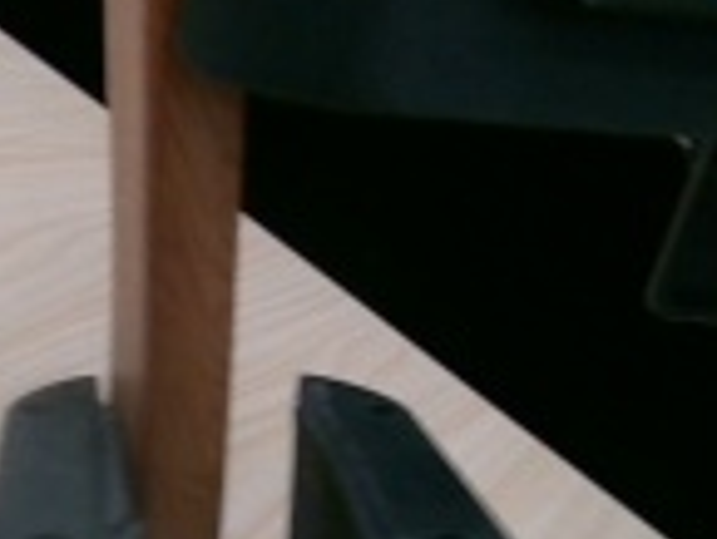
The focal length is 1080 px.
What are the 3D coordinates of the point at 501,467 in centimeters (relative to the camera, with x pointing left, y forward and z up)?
(-5.4, 44.4, -7.9)

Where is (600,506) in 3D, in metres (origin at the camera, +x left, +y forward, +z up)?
(-0.095, 0.460, -0.097)

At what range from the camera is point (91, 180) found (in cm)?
46.0

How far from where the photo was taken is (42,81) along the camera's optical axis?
0.528m

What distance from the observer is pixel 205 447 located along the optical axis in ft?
0.283

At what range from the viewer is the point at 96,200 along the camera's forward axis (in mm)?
448

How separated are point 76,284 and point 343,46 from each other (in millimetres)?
338

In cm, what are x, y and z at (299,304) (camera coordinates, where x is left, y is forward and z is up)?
(2.7, 46.6, -1.5)

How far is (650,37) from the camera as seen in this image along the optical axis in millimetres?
62

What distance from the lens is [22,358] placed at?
0.323 m

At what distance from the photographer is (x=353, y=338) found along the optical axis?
468 millimetres

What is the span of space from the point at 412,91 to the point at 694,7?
0.014 metres

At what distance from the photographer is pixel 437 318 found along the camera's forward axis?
1.216 meters

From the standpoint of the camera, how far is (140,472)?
3.41 inches
